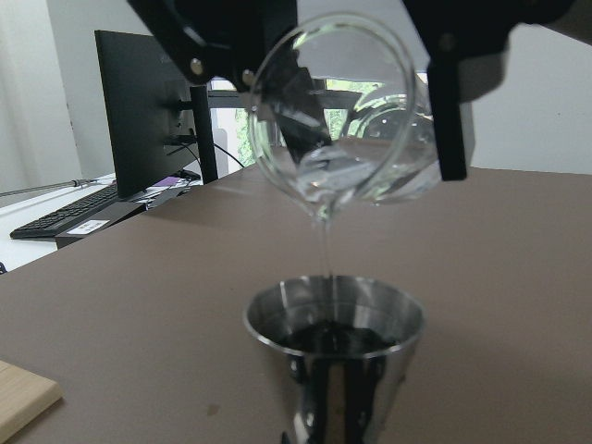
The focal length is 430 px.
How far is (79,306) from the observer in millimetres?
540

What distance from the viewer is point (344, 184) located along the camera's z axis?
121 millimetres

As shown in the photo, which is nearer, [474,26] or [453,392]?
[474,26]

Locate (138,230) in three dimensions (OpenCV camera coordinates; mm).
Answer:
(-288, 12, 784)

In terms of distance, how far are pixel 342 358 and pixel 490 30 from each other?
3.45 inches

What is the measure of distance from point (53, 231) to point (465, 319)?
36.74 inches

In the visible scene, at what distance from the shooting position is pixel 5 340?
1.558 feet

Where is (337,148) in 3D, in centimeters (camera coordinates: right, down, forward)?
(1.1, -2.1, 12.0)

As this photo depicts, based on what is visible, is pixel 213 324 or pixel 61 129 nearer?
pixel 213 324

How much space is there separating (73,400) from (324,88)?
39.0cm

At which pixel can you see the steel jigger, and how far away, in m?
[333, 324], 0.117 m

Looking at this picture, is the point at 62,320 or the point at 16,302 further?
the point at 16,302

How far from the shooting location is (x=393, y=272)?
594mm

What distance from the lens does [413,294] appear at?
1.757 ft

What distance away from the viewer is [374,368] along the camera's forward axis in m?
0.092

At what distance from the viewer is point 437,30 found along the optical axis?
4.30 inches

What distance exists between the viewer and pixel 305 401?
0.100 meters

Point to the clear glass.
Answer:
[370,157]

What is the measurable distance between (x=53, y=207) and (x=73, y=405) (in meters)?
1.050
